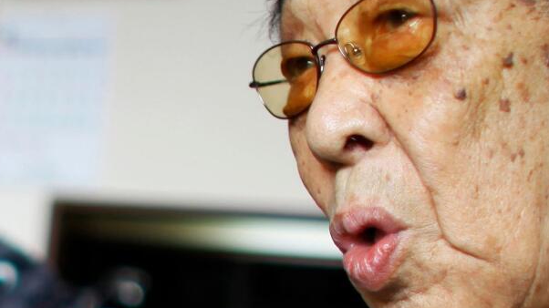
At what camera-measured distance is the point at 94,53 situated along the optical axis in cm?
203

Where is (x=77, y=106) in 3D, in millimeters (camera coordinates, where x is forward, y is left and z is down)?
(2049, 439, -106)

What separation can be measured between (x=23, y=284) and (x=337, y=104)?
3.24ft

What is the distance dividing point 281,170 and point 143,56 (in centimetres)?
40

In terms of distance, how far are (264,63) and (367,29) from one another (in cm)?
13

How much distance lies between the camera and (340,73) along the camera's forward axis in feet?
2.00

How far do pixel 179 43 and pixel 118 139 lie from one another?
250 millimetres

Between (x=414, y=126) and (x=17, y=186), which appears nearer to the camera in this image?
(x=414, y=126)

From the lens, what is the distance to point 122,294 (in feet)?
6.49

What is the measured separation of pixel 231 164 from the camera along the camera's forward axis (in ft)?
6.35

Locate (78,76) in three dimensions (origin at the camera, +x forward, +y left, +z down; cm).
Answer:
(205, 44, -17)

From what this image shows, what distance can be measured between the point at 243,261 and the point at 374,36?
136 centimetres

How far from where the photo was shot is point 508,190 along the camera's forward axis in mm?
579

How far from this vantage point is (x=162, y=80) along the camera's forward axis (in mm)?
1997

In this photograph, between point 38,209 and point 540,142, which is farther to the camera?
point 38,209

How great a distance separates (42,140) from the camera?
2.05 m

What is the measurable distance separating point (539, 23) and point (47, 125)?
162 centimetres

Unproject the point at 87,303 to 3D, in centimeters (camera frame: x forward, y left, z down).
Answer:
(163, 33, 26)

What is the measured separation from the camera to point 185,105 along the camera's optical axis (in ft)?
6.49

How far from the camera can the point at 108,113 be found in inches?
79.7
